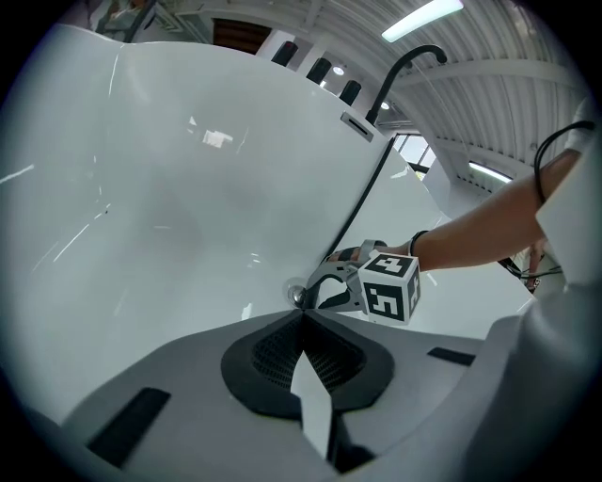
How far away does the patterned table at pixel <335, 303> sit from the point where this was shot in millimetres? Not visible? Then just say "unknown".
unknown
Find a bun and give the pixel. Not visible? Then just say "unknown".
unknown
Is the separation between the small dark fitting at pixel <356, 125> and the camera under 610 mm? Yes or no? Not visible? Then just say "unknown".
yes
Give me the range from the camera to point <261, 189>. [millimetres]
approx. 312 mm
